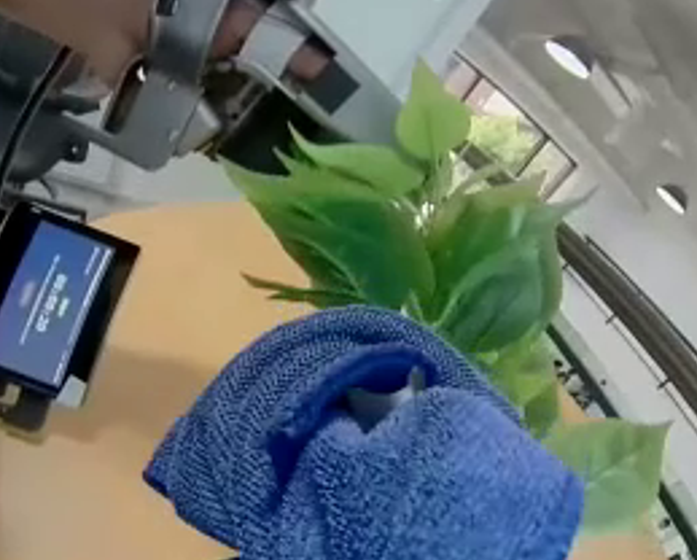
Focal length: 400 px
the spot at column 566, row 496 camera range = 2 in.
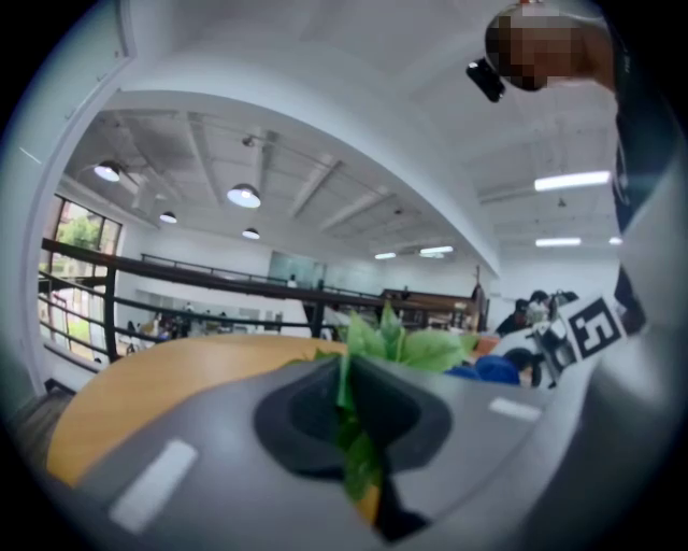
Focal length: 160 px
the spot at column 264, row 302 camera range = 244 in.
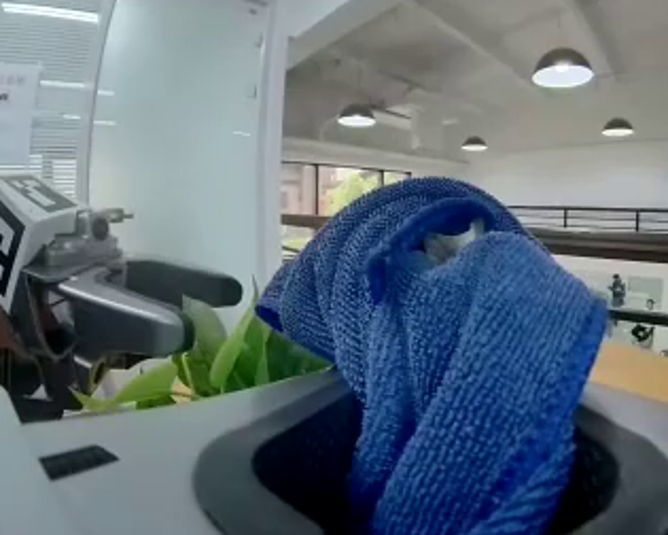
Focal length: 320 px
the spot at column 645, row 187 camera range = 149 in.
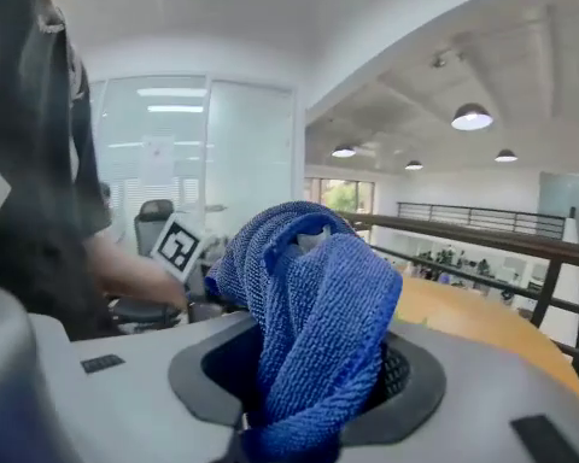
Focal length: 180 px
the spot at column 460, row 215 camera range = 173 in.
